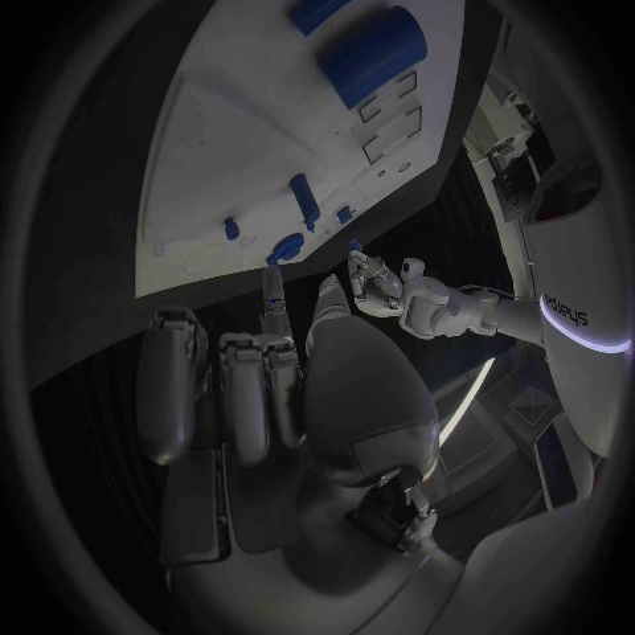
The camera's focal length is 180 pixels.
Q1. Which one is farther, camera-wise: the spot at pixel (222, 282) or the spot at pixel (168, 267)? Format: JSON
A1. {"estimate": "spot at pixel (222, 282)"}

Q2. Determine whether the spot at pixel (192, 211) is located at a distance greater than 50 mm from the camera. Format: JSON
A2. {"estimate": true}

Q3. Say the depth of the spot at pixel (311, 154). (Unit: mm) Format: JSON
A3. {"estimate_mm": 133}

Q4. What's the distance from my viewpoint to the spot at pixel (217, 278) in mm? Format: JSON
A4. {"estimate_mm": 281}

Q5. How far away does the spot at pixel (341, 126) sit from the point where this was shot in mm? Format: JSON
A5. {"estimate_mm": 125}

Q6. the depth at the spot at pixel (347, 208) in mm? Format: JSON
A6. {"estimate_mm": 278}

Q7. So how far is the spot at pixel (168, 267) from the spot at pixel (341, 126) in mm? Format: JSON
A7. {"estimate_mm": 220}

